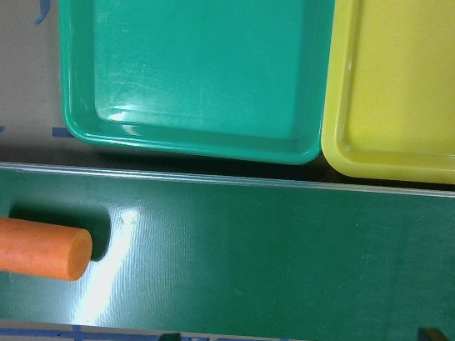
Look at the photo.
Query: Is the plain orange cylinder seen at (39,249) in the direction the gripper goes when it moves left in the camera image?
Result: yes
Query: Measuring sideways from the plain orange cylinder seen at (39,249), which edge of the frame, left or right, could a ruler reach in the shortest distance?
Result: left
